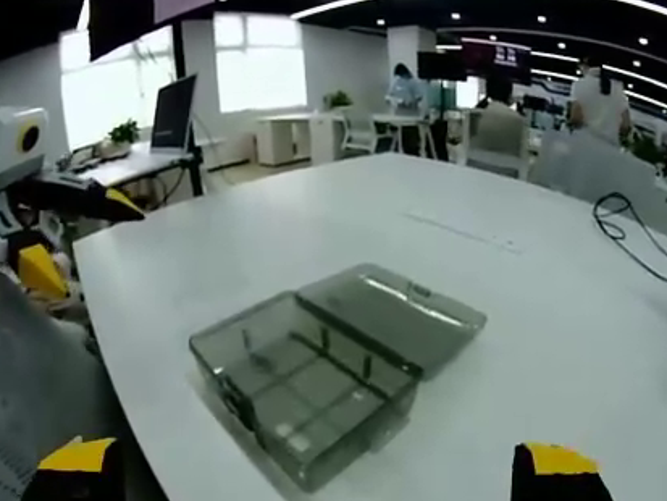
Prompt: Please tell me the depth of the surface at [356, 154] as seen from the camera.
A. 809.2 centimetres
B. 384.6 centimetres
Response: B

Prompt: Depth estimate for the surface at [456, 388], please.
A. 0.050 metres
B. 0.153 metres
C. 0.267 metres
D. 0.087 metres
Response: C

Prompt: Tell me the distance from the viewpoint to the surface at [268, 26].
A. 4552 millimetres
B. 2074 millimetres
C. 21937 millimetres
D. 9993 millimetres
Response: A

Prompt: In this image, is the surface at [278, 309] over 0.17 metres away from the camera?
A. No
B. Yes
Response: B

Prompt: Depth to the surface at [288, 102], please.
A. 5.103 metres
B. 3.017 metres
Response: A

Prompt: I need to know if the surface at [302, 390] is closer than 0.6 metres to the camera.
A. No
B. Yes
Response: B

